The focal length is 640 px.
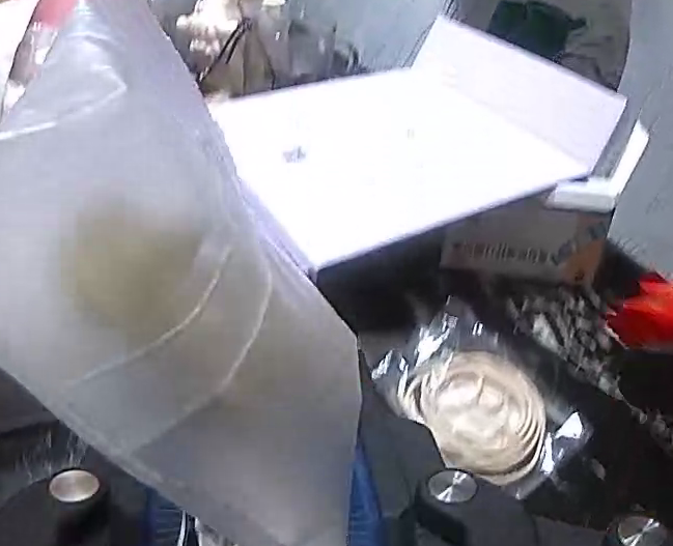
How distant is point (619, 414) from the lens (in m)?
0.351

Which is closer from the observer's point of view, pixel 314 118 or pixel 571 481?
pixel 571 481

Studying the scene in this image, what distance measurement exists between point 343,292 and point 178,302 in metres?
0.345

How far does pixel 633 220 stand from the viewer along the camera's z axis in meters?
0.699

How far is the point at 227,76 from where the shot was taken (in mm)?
577

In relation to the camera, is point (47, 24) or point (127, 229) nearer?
point (127, 229)

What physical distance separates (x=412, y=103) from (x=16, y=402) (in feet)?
1.230

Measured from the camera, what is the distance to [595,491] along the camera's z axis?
305 mm

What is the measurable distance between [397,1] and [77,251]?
82.8 cm

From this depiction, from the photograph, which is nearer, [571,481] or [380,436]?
[380,436]

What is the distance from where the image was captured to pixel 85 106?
0.075m

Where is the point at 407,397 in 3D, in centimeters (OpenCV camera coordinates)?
(3.8, 6.6, 33.2)

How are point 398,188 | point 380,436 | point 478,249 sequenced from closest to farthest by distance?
1. point 380,436
2. point 398,188
3. point 478,249

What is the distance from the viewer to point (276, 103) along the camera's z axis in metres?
0.499

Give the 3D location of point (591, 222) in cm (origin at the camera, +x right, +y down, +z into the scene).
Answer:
(18.0, -3.1, 42.1)

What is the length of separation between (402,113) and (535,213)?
0.138 meters

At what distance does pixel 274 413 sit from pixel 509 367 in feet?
0.913

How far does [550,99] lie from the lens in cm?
45.9

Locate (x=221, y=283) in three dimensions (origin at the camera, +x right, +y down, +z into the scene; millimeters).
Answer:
(-16, 2, 86)

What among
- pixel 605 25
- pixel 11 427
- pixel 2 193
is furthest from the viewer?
pixel 605 25

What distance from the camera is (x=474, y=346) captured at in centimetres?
35.7

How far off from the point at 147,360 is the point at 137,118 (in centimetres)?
3.3

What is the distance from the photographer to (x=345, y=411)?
0.104 meters
